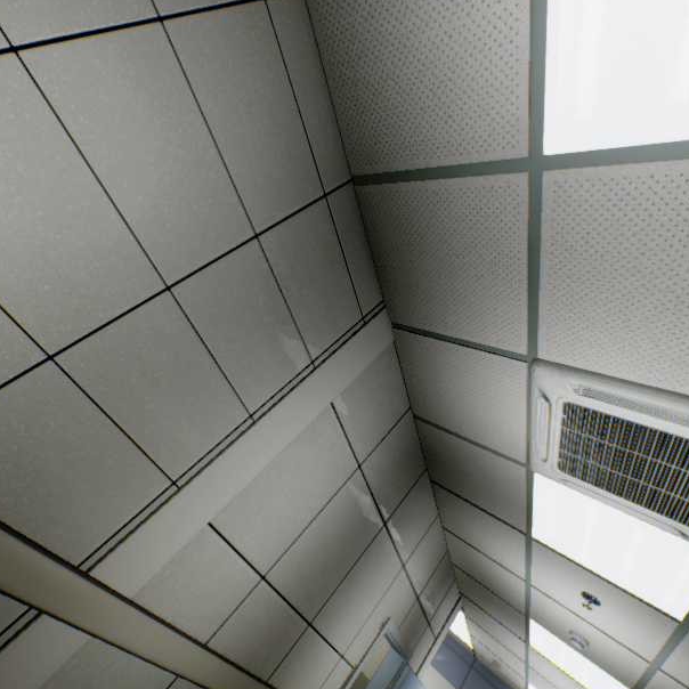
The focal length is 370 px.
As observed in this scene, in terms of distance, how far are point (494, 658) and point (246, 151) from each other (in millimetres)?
8716

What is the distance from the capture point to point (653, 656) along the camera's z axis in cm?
295

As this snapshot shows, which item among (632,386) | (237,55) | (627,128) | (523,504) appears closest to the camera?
(627,128)

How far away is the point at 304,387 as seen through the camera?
219 cm

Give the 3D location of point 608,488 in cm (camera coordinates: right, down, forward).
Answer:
(151, 83, 211)

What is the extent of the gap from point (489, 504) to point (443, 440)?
0.76m

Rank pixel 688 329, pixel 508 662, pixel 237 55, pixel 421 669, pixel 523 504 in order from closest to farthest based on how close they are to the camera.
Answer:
pixel 688 329, pixel 237 55, pixel 523 504, pixel 421 669, pixel 508 662

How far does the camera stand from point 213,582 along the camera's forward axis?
6.86 ft

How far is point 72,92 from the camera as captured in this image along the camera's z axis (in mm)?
1181

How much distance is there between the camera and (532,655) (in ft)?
16.3

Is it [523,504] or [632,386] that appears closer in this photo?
[632,386]

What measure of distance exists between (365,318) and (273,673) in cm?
277

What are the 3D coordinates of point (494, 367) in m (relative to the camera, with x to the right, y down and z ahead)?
(0.90, 0.14, 2.22)

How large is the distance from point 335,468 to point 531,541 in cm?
194

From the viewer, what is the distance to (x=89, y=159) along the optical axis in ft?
4.10

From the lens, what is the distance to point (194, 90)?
143 cm

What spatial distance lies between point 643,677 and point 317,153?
16.6ft

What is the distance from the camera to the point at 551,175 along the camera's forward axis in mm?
1415

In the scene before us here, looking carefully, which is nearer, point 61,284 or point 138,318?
point 61,284

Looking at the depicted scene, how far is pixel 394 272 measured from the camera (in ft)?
7.55

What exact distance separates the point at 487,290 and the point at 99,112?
5.87 feet

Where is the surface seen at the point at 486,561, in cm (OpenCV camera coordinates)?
(159, 244, 409)

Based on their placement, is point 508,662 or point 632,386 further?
point 508,662
